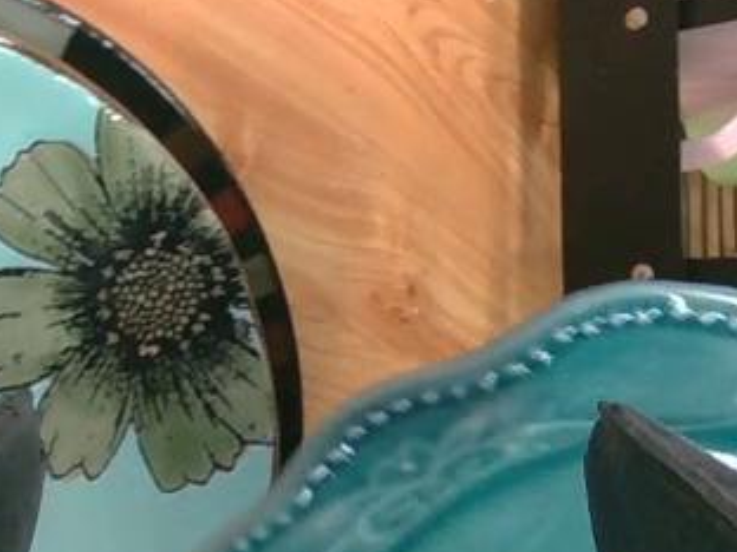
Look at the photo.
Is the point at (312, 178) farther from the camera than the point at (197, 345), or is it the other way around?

the point at (312, 178)

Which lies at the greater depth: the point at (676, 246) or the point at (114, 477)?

the point at (676, 246)

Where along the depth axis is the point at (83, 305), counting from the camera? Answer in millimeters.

approx. 253 mm

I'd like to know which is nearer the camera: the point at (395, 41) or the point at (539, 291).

the point at (395, 41)

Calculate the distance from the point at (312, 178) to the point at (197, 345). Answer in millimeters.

approx. 90 mm

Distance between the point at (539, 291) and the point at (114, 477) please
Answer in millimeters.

approx. 227 mm

